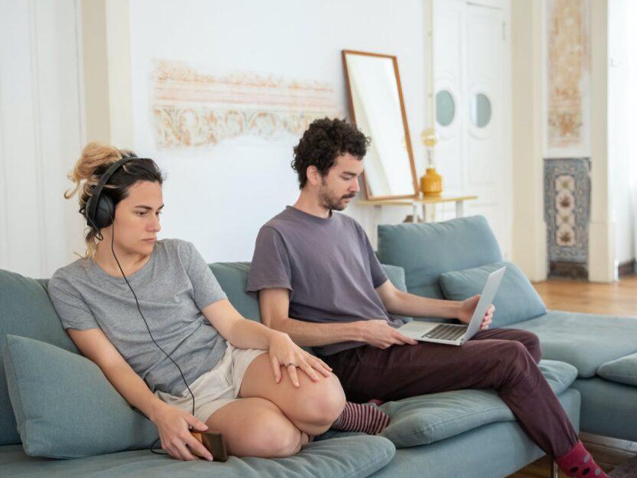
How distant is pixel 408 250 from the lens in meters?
3.22

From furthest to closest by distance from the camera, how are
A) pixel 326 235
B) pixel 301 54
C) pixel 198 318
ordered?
pixel 301 54, pixel 326 235, pixel 198 318

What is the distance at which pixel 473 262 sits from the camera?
345 cm

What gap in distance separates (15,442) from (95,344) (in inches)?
11.2

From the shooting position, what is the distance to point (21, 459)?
1.68m

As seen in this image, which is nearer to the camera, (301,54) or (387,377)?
(387,377)

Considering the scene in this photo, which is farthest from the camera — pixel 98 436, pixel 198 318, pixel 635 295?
pixel 635 295

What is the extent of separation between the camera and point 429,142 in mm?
5376

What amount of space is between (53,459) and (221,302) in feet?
2.00

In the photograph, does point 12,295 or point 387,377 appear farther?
point 387,377

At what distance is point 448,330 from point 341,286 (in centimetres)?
36

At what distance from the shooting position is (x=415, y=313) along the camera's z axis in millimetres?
2732

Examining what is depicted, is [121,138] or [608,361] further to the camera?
[121,138]

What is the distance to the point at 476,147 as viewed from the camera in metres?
6.76

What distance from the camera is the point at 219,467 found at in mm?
1630

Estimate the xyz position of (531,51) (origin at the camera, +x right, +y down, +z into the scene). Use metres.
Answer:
(1.86, -1.63, 6.88)

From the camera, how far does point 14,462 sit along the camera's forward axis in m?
1.66

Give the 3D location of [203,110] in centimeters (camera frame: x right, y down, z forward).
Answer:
(-64, -72, 437)

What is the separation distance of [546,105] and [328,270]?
202 inches

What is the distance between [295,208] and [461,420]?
0.88m

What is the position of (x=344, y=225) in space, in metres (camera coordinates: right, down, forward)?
(0.09, -0.04, 2.65)

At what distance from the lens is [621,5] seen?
6.91 meters

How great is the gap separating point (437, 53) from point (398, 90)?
3.11 ft
